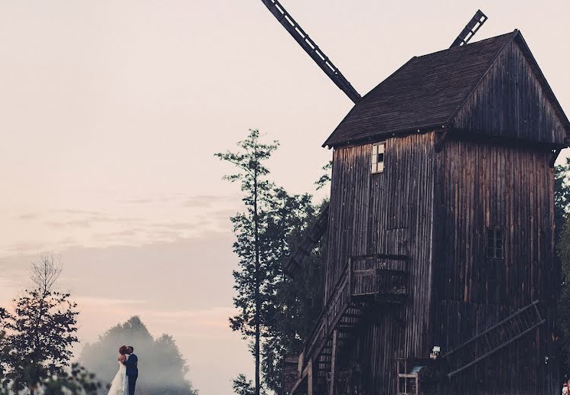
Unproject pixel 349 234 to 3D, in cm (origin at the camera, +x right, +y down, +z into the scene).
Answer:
(273, 156, 4325)

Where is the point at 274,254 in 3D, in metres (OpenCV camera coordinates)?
(-0.72, 3.83, 68.89)

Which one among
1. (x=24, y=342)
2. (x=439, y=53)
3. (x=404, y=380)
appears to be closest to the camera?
(x=404, y=380)

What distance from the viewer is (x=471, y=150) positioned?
4050 centimetres

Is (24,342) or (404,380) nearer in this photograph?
(404,380)

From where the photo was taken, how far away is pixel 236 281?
68.9 meters

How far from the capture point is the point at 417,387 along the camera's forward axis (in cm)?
3715

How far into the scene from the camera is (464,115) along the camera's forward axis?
3986 centimetres

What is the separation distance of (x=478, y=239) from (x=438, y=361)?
17.0 ft

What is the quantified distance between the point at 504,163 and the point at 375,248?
6.31m

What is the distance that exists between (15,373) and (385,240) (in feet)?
80.7

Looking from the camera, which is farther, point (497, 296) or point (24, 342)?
point (24, 342)

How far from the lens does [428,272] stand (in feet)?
128

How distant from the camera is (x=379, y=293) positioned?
129 feet

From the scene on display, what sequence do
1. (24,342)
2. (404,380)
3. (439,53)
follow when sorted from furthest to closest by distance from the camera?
(24,342) > (439,53) > (404,380)

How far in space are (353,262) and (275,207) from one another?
28986 mm

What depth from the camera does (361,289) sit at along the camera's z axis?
4023cm

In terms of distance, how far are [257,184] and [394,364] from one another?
29.9 m

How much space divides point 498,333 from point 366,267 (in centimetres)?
577

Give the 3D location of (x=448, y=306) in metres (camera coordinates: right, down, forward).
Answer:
(6.28, 4.20, 39.20)

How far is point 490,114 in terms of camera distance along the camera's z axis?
40754 mm

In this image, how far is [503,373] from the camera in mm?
40342
